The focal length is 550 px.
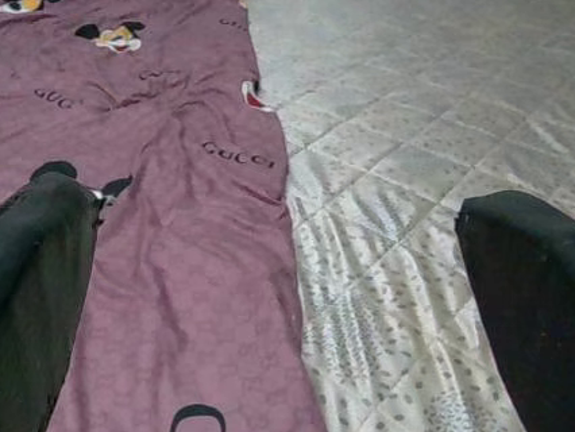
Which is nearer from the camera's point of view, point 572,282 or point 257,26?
point 572,282

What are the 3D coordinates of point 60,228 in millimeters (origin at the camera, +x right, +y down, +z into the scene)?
(-33, 2, 78)

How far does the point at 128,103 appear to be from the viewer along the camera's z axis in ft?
2.67

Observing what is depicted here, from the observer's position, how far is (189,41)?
3.217 ft

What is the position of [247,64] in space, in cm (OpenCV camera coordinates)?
(-6.8, -25.9, 92.6)

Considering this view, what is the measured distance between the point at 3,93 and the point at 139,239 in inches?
16.71

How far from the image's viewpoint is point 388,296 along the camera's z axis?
0.57 meters

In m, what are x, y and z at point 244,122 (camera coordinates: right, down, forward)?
(-0.061, -0.134, 0.781)

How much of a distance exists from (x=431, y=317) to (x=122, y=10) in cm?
85.1

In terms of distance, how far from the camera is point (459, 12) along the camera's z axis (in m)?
1.20

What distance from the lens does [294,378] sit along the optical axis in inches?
18.04

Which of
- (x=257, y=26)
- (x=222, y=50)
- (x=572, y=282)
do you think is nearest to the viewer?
(x=572, y=282)

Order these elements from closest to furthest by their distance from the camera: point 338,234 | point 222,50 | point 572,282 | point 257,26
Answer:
point 572,282
point 338,234
point 222,50
point 257,26

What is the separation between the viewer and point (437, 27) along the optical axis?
1.12 m

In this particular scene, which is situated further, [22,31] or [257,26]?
[257,26]

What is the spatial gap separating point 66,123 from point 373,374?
1.779ft

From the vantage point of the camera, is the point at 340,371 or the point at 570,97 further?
the point at 570,97

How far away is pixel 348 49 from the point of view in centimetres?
102.9

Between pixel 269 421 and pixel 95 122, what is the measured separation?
1.694 ft

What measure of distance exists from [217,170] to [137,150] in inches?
4.76

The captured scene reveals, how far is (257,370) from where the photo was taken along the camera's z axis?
46.4 cm

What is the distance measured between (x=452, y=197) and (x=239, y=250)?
0.938 feet

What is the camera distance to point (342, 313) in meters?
0.55
